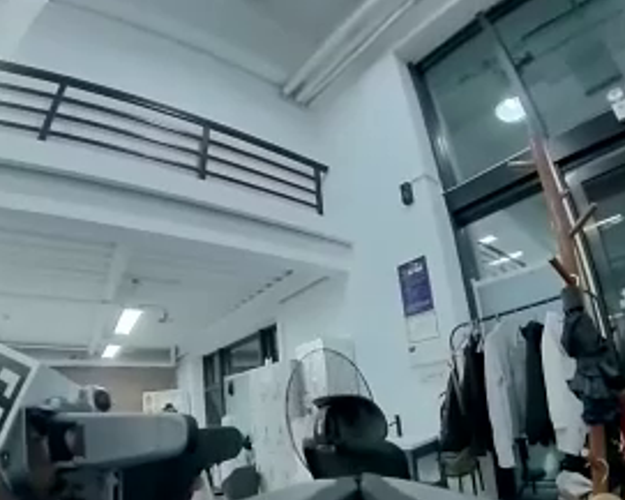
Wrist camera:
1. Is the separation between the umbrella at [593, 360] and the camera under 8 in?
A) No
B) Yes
A)
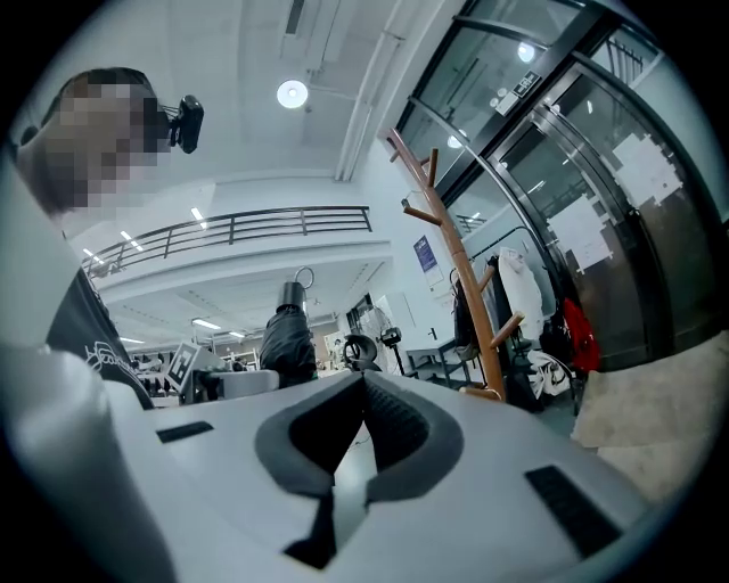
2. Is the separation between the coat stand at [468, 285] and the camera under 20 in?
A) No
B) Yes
B)
